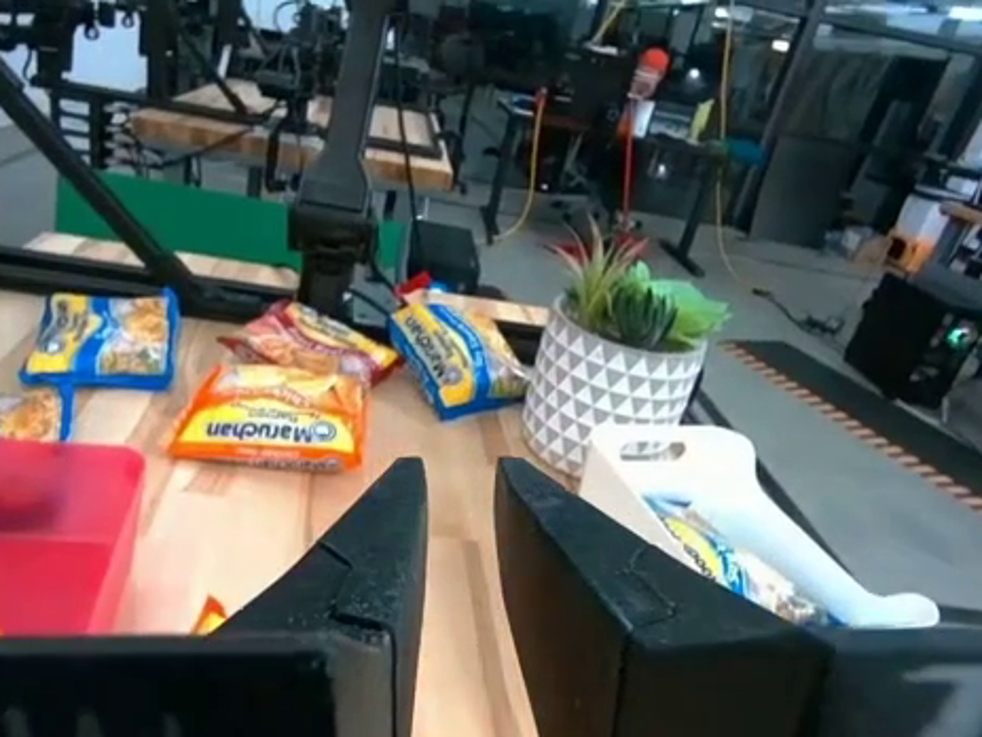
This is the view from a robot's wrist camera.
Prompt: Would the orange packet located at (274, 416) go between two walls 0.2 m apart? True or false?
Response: True.

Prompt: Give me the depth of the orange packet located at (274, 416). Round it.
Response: 0.53 m.

